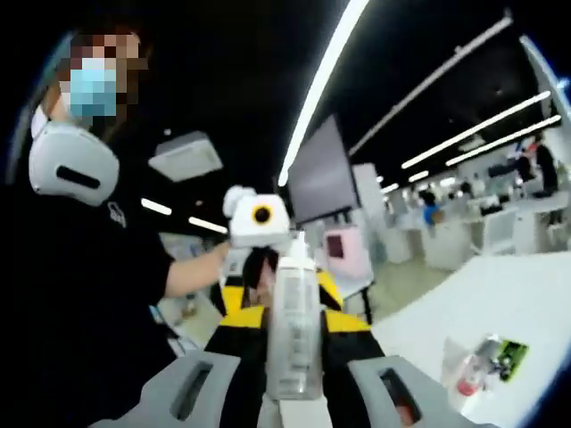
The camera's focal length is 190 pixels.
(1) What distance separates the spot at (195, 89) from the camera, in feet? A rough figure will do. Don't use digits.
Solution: Five feet
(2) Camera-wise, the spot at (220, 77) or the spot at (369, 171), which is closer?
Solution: The spot at (220, 77)
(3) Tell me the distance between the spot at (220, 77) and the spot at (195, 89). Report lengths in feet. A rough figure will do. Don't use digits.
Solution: One foot
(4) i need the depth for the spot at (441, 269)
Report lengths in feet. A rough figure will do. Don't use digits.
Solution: Seven feet
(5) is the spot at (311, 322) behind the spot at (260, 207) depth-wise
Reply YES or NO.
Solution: NO
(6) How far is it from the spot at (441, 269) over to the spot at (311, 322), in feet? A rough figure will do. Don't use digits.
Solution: Ten feet
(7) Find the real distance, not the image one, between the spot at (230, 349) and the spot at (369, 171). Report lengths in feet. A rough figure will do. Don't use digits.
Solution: Seventeen feet
